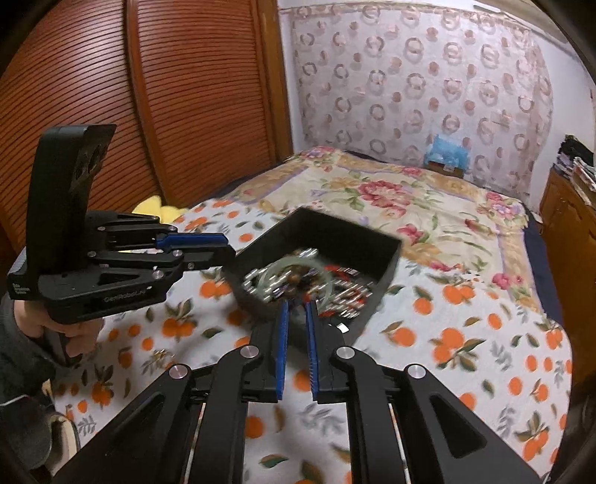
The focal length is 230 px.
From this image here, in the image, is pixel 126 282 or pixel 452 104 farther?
pixel 452 104

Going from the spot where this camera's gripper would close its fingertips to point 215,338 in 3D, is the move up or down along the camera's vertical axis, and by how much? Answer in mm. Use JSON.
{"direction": "down", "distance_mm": 52}

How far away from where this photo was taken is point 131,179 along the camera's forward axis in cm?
70.1

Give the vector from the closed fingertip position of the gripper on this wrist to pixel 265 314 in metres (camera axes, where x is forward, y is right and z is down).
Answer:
(0.061, -0.028, 0.017)

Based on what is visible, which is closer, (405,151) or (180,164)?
(180,164)

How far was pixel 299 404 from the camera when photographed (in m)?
0.16

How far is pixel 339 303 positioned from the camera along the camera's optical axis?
205mm

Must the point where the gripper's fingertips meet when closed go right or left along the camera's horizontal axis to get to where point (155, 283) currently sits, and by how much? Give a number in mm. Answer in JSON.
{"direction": "left", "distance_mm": 82}

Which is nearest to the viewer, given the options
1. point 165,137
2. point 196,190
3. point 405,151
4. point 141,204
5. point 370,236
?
point 370,236

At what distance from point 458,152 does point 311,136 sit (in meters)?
1.41

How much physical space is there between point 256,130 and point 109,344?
121.5 cm

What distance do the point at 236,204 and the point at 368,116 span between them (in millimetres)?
1811

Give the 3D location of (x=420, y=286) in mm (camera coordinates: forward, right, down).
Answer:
(229, 138, 40)

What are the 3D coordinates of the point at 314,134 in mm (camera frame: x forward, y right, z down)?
(2077, 175, -1159)

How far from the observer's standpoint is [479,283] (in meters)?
0.51

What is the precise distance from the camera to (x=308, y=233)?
0.28 m

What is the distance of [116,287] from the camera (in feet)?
0.30

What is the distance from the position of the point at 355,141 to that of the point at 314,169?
1016 mm

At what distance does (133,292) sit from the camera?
10.0cm

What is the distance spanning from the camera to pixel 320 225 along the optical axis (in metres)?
0.26

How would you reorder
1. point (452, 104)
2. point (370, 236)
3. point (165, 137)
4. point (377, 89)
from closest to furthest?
point (370, 236) → point (165, 137) → point (452, 104) → point (377, 89)

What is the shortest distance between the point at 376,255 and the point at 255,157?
1.15 m

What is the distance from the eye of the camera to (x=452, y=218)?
782 mm

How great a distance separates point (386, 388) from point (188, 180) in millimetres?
1038

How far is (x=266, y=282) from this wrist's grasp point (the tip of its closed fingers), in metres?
0.10

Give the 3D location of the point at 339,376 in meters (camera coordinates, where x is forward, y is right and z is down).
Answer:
(0.069, 0.015, 0.043)

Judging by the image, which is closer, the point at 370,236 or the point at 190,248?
the point at 190,248
